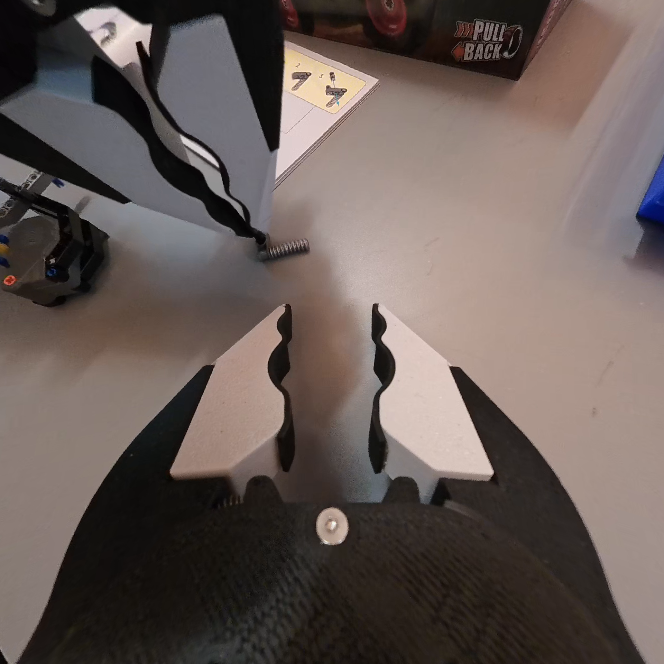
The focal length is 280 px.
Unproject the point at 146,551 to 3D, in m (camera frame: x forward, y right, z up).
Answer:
(0.046, -0.031, -0.036)

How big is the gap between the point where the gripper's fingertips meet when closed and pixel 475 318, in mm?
75

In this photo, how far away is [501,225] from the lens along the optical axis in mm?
158

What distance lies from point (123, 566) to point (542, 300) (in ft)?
0.59

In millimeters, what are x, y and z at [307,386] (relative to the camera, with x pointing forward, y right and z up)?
(150, -13, -29)

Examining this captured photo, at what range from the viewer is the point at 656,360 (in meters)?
0.13

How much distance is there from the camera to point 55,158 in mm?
86

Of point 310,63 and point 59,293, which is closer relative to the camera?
point 59,293

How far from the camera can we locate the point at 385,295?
0.518ft

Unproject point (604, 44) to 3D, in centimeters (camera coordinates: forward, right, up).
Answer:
(18.3, 17.9, 18.8)

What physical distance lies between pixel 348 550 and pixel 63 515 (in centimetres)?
19.2

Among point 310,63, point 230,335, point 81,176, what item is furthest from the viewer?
point 310,63

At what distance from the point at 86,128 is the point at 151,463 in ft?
0.31

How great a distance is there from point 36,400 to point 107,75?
194mm

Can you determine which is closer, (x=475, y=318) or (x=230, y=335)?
(x=475, y=318)

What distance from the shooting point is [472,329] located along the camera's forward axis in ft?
0.47

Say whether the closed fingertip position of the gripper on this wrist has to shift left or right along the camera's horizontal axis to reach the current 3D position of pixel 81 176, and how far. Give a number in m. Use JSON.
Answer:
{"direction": "left", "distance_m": 0.084}

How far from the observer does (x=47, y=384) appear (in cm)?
17.8

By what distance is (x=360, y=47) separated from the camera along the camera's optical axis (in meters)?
0.22

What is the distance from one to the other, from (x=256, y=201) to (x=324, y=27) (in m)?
0.21

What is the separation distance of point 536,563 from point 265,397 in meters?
0.07

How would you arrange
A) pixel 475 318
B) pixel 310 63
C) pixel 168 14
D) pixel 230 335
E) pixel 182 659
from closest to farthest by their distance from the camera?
pixel 182 659 → pixel 168 14 → pixel 475 318 → pixel 230 335 → pixel 310 63

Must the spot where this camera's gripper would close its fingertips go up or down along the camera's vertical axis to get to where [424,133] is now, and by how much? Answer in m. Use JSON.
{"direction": "up", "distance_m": 0.118}

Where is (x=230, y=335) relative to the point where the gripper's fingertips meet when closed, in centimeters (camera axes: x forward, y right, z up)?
(1.4, -6.1, -1.6)

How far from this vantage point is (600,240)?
14.6 cm

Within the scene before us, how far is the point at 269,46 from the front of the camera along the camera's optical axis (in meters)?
0.07

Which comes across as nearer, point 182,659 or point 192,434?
point 182,659
